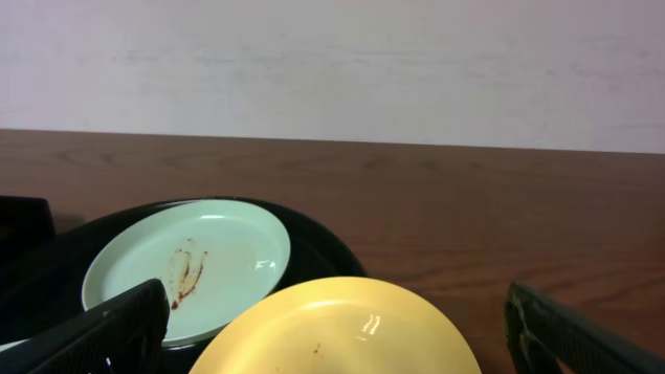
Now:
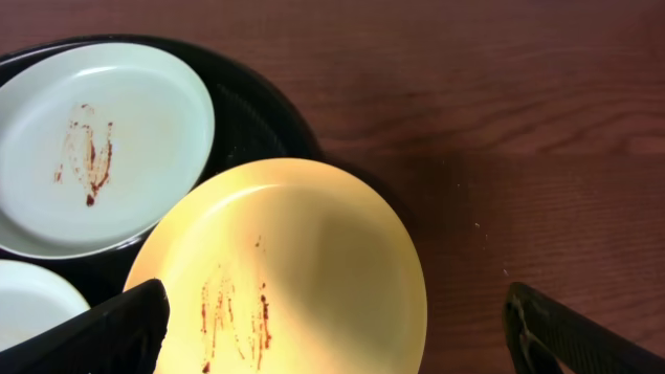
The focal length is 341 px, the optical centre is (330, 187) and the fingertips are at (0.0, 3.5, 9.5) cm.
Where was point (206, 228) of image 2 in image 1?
[270, 333]
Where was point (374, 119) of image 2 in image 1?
[421, 268]
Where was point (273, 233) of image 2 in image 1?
[332, 342]
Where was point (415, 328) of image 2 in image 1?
out of view
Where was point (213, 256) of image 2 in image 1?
[272, 359]
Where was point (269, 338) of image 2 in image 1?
out of view
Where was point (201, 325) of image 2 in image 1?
out of view
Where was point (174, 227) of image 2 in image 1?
[240, 330]
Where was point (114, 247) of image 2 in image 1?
[181, 345]
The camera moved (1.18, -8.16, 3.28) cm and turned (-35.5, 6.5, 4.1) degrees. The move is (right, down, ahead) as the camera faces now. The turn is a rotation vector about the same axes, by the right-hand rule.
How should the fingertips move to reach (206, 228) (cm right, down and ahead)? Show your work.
Match in image 1: (270, 333)
Lens distortion: small
With the camera's turn undone = (270, 333) rotated by (35.5, -6.5, -4.1) degrees = (236, 118)
Disparity in y = 118 − 228 = -110 px
Pixels from centre = 118 − 187 = -69 px
Depth = (focal length × move down − pixels from centre × move ahead) ÷ disparity = (341 × (-8.16) − (-69) × 3.28) ÷ (-110) = (-2782.56 − (-226.32)) ÷ (-110) = -2556.24 ÷ (-110) = 23.2 cm
Right of the camera = (x − centre x) × depth ÷ focal length = (206 − 330) × 23.2 ÷ 341 = -8.4 cm
Down from the camera = (y − centre y) × depth ÷ focal length = (228 − 187) × 23.2 ÷ 341 = 2.8 cm
From the fingertips = (right, down, depth) − fingertips = (-8.4, 2.8, 23.2) − (0.0, 3.5, 9.5) = (-8.4, -0.7, 13.7) cm
Between the fingers? no
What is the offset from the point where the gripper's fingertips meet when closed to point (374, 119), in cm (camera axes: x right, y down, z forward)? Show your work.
Match in image 1: (421, 268)
Lens distortion: small
With the camera's turn undone = (421, 268) rotated by (35.5, -6.5, -4.1) degrees = (381, 43)
Disparity in y = 43 − 119 = -76 px
Pixels from centre = 43 − 187 = -144 px
Depth = (focal length × move down − pixels from centre × move ahead) ÷ disparity = (341 × (-8.16) − (-144) × 3.28) ÷ (-76) = (-2782.56 − (-472.32)) ÷ (-76) = -2310.24 ÷ (-76) = 30.4 cm
Right of the camera = (x − centre x) × depth ÷ focal length = (374 − 330) × 30.4 ÷ 341 = 3.9 cm
Down from the camera = (y − centre y) × depth ÷ focal length = (119 − 187) × 30.4 ÷ 341 = -6.1 cm
From the fingertips = (right, down, depth) − fingertips = (3.9, -6.1, 30.4) − (0.0, 3.5, 9.5) = (3.9, -9.6, 20.9) cm
Between the fingers? no
